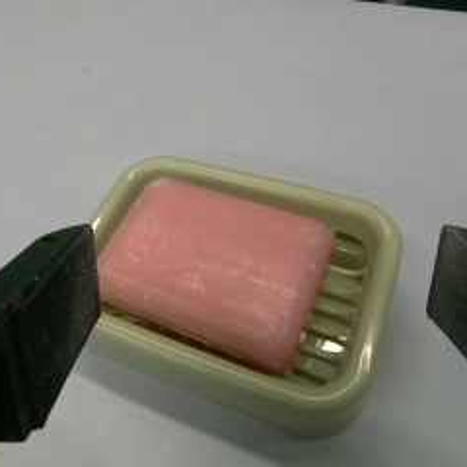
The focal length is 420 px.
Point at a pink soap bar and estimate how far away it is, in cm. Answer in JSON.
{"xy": [213, 259], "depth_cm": 14.6}
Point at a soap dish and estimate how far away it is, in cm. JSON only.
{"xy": [308, 401], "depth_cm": 12.8}
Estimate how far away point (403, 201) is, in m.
0.204
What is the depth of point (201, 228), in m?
0.153
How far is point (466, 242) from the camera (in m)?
0.087
